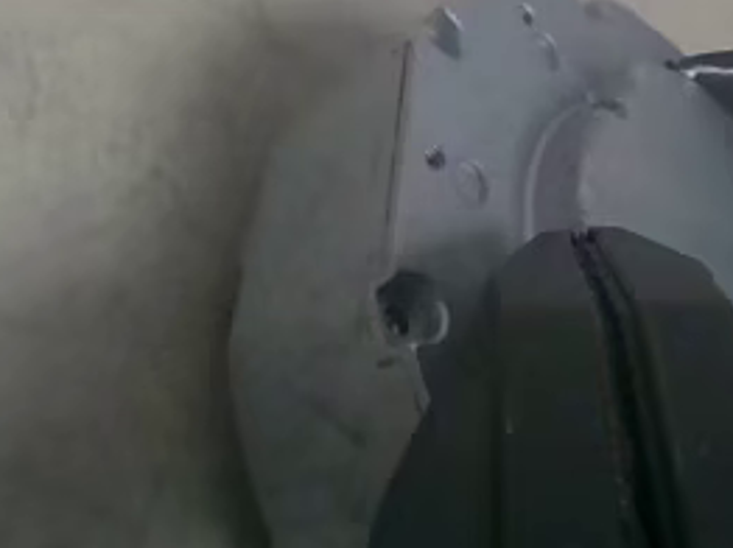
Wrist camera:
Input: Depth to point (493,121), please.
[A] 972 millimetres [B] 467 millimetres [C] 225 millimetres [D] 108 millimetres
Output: D
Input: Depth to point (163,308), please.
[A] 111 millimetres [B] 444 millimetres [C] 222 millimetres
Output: A
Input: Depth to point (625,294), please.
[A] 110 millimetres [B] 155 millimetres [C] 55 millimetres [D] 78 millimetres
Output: D
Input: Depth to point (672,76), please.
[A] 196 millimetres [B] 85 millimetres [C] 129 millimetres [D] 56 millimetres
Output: C
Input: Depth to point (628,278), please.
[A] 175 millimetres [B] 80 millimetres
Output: B
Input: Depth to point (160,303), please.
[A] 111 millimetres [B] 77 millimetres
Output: A
